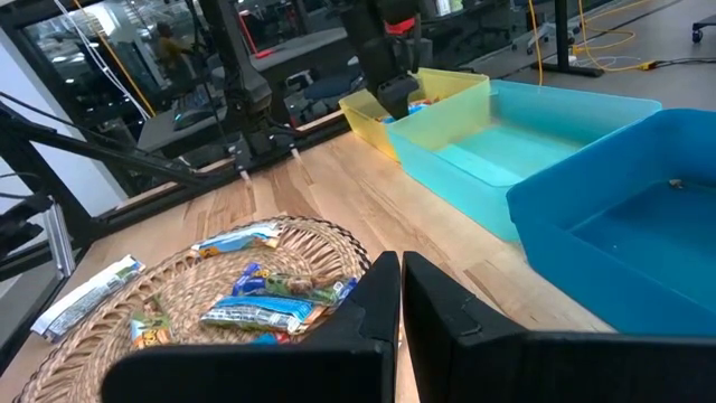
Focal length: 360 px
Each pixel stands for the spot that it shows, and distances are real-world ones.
[INFO] direct distance point (77, 217)–point (330, 291): 54.9 cm
[INFO] direct distance point (632, 166)–point (195, 324): 44.4 cm
[INFO] direct distance point (658, 179)–point (361, 311): 38.9 cm
[INFO] distance from camera to point (632, 166): 33.3 cm
[INFO] camera-to-point (195, 324) distance: 37.3 cm
[INFO] viewer distance to point (361, 311): 6.9 cm
[INFO] distance camera to point (77, 217): 63.3 cm
